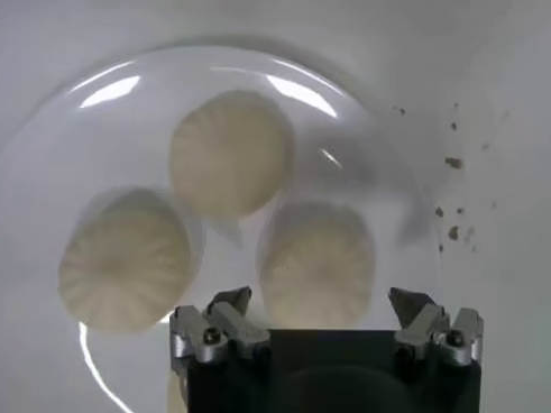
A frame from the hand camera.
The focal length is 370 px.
Query: Compute the norm of the vector from the point at (470, 258) to the plate at (384, 168). No need to be exact. Say it as you would aloud.
Result: Eleven centimetres.
Query: Compute the norm of the vector from the point at (165, 251) to the point at (294, 291). No need to be exact. Say it as you would aloud.
Result: Ten centimetres.
Query: Compute the norm of the vector from the point at (343, 82) to the point at (173, 28). No need to be exact. Say it as you would aloud.
Result: Thirteen centimetres.
Query: Compute the norm of the vector from the point at (85, 301) to the point at (220, 98). No need to be exact. Say it as you would aloud.
Result: Sixteen centimetres.
Query: The plate at (384, 168) closer than 56 centimetres to the lens? Yes or no?
Result: Yes.
Query: Identify the one closer to the camera: the point at (220, 98) or the point at (85, 301).
Result: The point at (85, 301).
